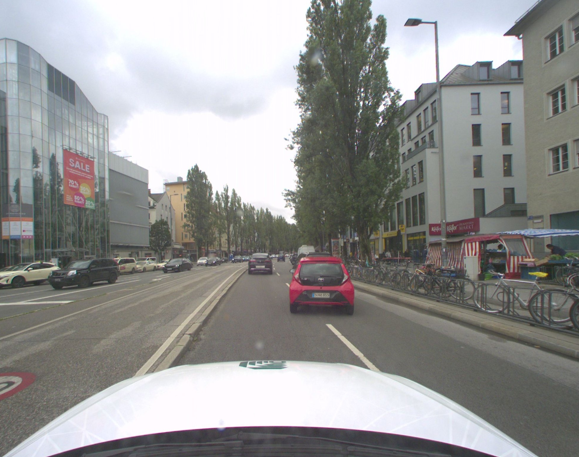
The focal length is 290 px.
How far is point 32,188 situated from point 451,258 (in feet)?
130

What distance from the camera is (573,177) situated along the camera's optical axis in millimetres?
20953

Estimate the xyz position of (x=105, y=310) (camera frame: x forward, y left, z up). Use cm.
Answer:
(718, 503, -220)

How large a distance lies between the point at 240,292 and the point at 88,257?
35275 millimetres

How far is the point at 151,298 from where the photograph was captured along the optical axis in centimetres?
905

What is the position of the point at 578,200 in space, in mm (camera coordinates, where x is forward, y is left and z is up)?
(20561, -18107, 1592)

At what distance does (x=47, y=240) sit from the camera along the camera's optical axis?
30328mm

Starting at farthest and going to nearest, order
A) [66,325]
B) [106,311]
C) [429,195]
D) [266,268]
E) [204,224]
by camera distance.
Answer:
1. [204,224]
2. [429,195]
3. [266,268]
4. [106,311]
5. [66,325]

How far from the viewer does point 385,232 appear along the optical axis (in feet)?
146

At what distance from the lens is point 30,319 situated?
6.14 metres

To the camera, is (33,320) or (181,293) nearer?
(33,320)

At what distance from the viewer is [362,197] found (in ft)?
91.4

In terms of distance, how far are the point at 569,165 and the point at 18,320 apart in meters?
29.3

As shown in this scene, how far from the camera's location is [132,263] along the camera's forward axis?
1214 inches

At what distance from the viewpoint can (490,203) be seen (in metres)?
33.5

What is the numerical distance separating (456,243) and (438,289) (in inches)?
353

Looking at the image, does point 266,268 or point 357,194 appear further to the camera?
point 357,194

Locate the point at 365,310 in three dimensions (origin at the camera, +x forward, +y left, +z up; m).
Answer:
(7.79, -1.98, -2.19)

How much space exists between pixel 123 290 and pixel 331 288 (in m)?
9.57

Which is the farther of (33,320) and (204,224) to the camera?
(204,224)

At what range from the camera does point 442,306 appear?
7674 mm

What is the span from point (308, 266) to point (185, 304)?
3.71m

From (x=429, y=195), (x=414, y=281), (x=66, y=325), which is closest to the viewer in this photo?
(x=66, y=325)
